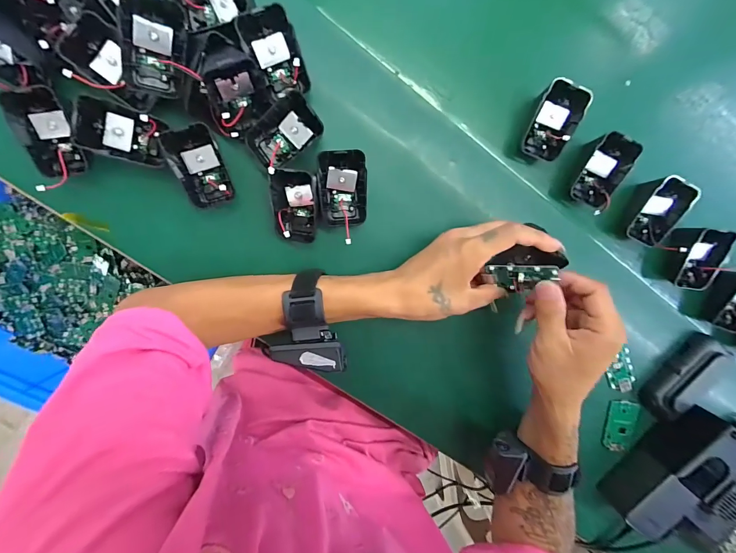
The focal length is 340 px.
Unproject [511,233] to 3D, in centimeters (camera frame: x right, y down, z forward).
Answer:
(11.5, -3.4, 27.3)

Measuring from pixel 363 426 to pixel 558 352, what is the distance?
26.0cm

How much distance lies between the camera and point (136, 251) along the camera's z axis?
0.34 meters

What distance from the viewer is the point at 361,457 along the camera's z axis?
429 mm

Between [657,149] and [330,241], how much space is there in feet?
3.00

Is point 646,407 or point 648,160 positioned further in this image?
point 648,160

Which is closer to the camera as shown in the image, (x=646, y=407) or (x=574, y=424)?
(x=574, y=424)

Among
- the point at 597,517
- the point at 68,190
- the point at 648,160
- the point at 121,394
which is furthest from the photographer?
the point at 648,160

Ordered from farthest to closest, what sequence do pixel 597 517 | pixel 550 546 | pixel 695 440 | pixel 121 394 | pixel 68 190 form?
1. pixel 597 517
2. pixel 695 440
3. pixel 550 546
4. pixel 68 190
5. pixel 121 394

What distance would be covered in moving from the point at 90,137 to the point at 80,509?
0.923ft

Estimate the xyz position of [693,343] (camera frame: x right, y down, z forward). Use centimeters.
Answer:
(39.8, 8.2, 42.0)

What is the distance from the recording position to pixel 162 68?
29.2 cm

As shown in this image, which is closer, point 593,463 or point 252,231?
point 252,231

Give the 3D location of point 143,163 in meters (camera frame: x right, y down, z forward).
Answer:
(-0.200, -0.100, 0.305)

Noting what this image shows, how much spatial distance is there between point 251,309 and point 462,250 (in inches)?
7.41

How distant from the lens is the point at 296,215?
333mm

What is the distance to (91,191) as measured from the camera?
1.041 feet

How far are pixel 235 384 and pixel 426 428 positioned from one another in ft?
0.82

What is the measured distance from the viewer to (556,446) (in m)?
0.33

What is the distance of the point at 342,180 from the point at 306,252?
0.09 meters

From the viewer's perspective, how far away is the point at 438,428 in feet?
1.32

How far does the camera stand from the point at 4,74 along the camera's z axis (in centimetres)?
30.0

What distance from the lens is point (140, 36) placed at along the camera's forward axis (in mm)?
274
